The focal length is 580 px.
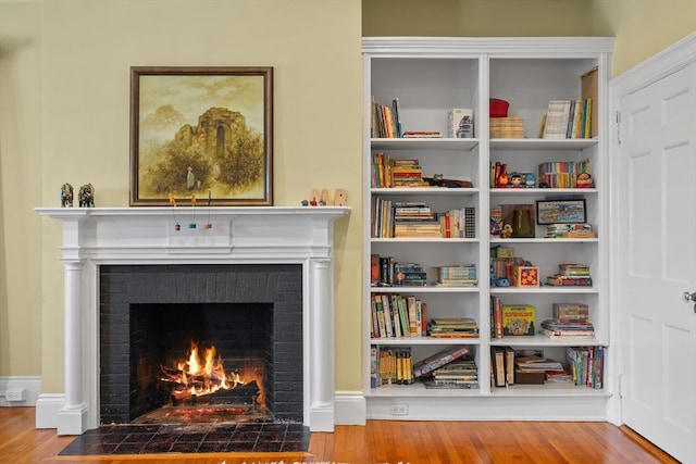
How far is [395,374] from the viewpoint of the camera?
3.83 meters

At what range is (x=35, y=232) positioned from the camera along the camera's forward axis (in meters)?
4.09

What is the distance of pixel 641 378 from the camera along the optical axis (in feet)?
11.2

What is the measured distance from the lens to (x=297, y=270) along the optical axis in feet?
11.7

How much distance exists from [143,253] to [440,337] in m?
1.93

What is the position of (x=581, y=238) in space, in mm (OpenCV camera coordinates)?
(1498, 42, 3746)

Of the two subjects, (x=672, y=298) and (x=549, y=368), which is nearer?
(x=672, y=298)

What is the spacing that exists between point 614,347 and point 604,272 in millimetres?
478

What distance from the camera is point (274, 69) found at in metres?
3.59

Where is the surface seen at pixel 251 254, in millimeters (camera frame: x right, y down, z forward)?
(-582, 138, 3525)

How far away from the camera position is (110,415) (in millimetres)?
3557

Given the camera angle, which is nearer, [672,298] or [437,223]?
[672,298]

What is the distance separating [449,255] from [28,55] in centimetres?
325

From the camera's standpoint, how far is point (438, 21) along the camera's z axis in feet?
13.4

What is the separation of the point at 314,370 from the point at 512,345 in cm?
129

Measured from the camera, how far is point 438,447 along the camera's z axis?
3248 millimetres

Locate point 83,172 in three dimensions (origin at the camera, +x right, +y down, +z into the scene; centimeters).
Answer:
(-162, -37, 357)

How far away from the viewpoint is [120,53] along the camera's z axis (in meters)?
3.57

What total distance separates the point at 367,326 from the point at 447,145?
4.27ft

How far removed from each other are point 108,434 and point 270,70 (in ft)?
7.79
